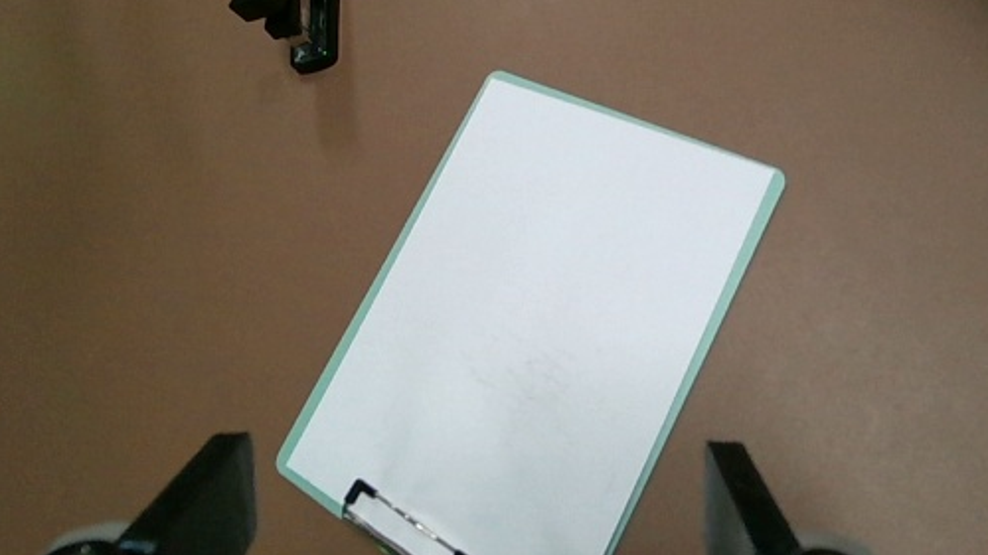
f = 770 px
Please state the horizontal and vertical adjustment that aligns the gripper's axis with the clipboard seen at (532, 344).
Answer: Move 1 cm right and 8 cm down.
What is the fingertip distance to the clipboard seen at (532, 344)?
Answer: Around 31 cm, I'd say.
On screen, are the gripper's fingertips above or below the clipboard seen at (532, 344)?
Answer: The gripper's fingertips appear below the clipboard seen at (532, 344) in the picture.
